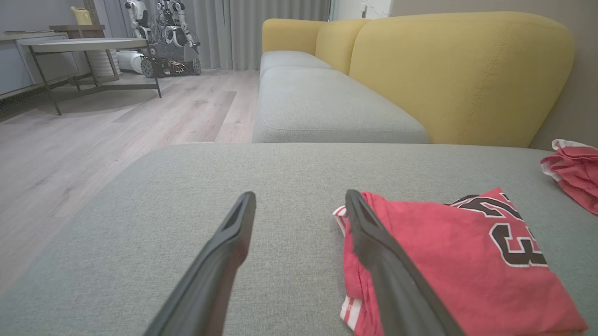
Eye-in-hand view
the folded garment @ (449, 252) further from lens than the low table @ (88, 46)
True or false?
false

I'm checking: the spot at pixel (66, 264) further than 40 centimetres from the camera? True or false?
false

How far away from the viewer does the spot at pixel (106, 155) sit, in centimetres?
About 113.3 centimetres from the camera.

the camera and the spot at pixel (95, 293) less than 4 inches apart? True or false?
false

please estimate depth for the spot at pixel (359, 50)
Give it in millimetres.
1406 millimetres or so.

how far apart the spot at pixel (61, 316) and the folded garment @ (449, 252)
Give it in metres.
Straight line: 0.351 metres.

